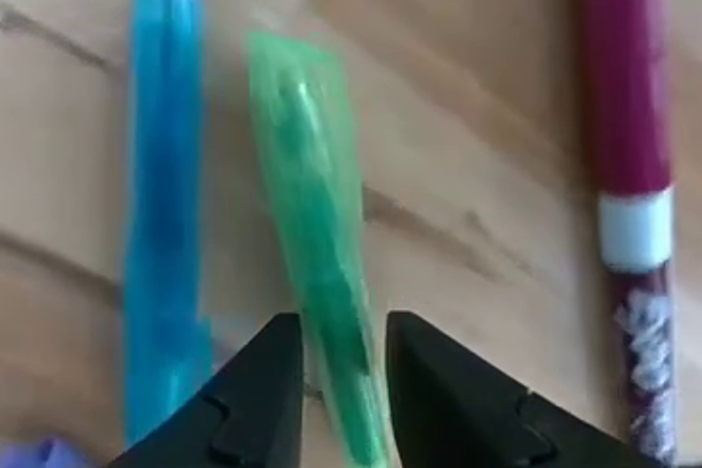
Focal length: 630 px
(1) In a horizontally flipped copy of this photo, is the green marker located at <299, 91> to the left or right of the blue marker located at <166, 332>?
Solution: left
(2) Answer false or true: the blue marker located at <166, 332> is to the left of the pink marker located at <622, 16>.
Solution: true
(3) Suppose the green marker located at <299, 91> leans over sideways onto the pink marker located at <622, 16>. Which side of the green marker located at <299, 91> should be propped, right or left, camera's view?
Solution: right
